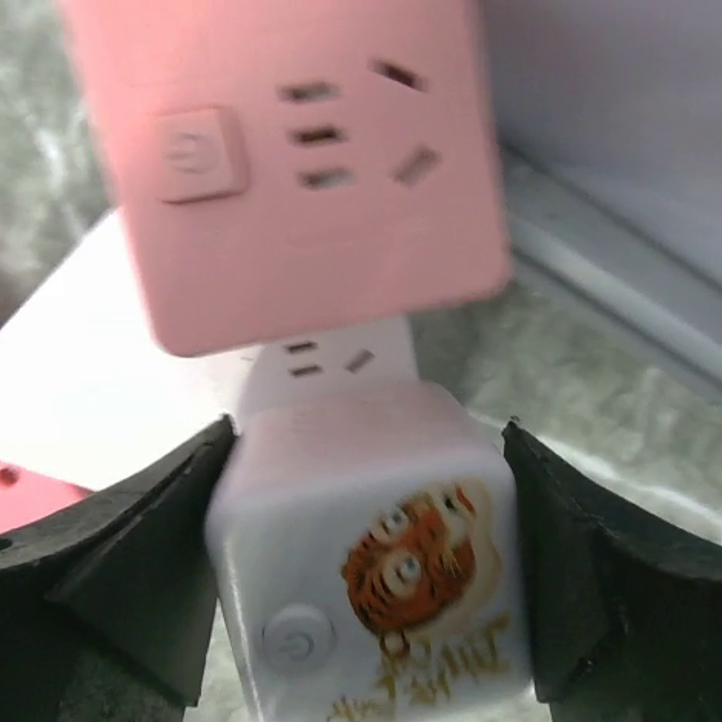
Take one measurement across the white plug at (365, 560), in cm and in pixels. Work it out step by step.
True size ≈ 5.0 cm
Edge pixels: (220, 593), (515, 527)
Apparent size = √((515 − 220)² + (593 − 527)²) = 302 px
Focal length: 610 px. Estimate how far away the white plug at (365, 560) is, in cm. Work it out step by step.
Distance = focal length × true size ÷ apparent size = 610 × 5.0 ÷ 302 = 10.1 cm
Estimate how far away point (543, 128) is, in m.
0.173
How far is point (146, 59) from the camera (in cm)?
9.1
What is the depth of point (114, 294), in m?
0.147
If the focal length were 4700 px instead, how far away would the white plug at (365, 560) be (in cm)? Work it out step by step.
Distance = focal length × true size ÷ apparent size = 4700 × 5.0 ÷ 302 = 77.8 cm
